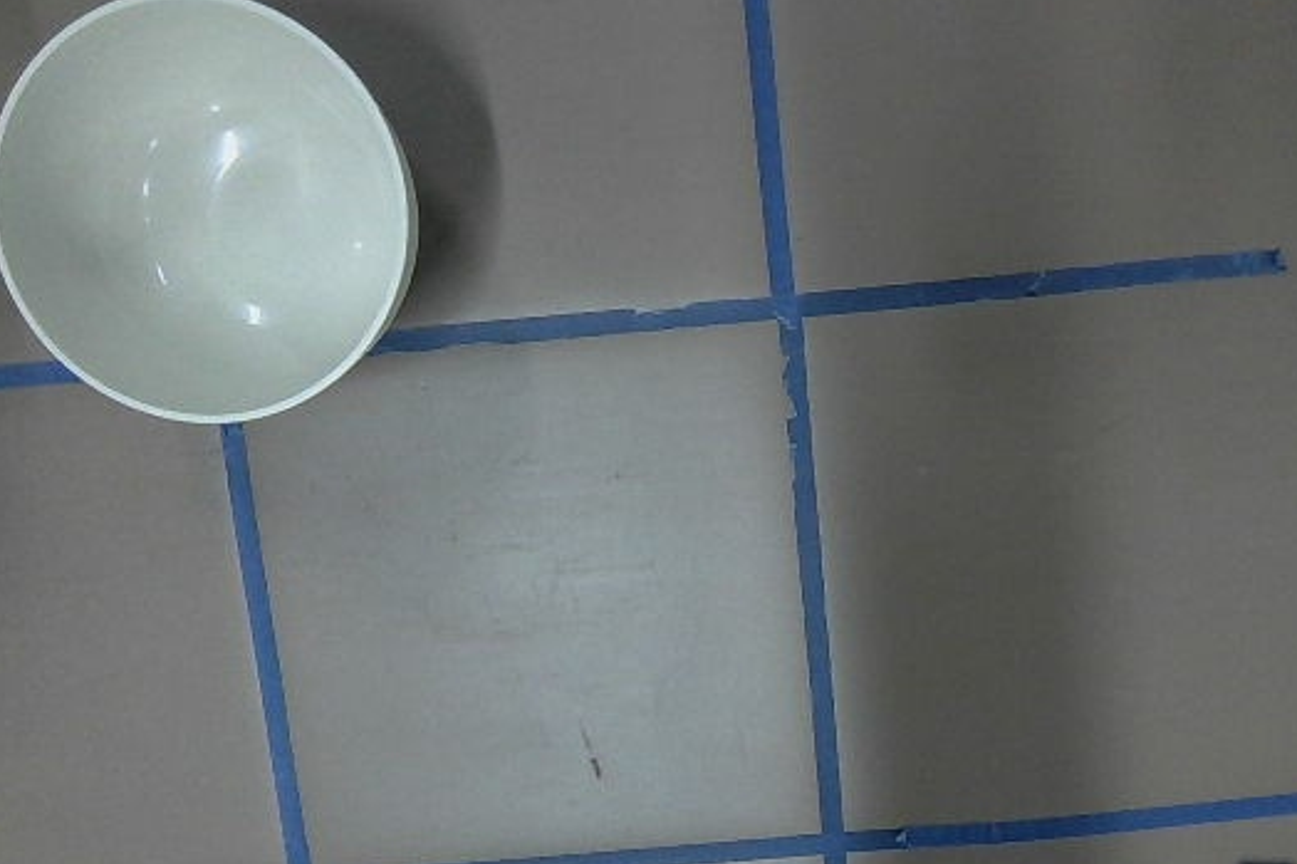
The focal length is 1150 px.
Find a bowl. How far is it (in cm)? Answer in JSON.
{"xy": [201, 191], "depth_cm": 47.1}
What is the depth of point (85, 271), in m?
0.453
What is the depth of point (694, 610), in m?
0.499
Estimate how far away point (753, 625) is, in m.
0.500
